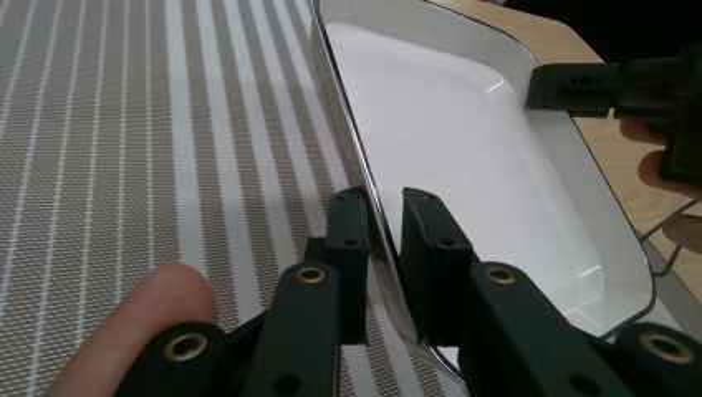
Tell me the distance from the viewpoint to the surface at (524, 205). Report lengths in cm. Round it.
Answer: 18
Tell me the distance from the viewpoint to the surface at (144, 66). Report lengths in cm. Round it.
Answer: 23
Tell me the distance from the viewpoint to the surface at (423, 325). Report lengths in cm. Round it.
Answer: 8
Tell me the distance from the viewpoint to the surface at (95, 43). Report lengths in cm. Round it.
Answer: 23
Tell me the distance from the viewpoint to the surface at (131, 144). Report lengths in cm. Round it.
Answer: 20
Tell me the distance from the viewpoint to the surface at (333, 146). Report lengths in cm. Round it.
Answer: 25
